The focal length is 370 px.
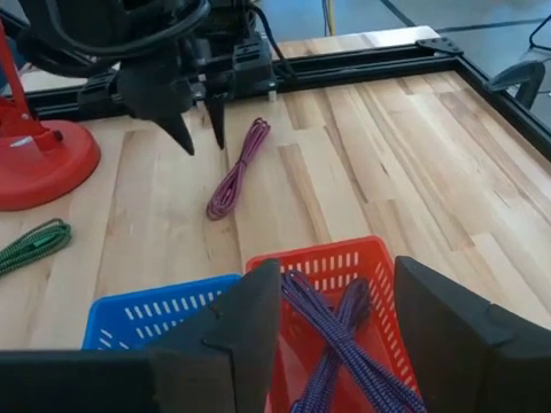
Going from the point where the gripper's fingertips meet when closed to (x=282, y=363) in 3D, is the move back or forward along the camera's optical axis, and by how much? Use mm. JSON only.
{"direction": "forward", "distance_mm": 183}

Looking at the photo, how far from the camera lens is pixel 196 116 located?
0.552 meters

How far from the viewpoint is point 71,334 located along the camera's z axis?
33.1 cm

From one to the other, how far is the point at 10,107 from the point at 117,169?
123 millimetres

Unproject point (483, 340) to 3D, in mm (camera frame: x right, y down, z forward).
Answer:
(36, 23, 60)

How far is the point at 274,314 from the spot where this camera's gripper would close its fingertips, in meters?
0.026

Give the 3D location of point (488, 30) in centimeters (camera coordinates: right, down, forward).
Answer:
(158.0, -130.7, 263.1)

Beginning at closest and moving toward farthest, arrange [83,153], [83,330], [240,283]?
[240,283], [83,330], [83,153]

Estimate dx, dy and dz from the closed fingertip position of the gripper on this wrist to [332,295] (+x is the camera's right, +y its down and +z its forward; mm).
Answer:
(32, 60, 220)

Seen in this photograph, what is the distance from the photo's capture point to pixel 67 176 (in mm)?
451

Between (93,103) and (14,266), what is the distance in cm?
17.9

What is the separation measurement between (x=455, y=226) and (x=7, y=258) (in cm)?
44.9

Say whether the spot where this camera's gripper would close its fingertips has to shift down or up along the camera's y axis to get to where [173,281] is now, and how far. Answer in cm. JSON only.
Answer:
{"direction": "down", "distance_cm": 5.2}

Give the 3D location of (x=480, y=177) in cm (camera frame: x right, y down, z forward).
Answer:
(24.3, -3.5, 42.2)

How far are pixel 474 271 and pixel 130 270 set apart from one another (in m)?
0.331

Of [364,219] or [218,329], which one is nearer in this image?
[218,329]

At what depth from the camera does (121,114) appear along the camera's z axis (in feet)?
1.856

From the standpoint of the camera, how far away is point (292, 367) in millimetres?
291

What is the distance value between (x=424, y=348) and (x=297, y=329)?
0.781 ft

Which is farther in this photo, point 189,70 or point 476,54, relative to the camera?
point 476,54

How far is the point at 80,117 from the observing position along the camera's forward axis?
1.830ft

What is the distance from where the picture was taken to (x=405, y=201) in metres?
0.406

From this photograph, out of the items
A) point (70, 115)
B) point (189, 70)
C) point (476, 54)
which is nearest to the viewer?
point (189, 70)

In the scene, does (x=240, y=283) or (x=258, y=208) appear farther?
(x=258, y=208)

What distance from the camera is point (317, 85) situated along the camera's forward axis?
1.903ft

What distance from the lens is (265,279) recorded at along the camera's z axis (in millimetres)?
87

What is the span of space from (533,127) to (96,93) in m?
0.507
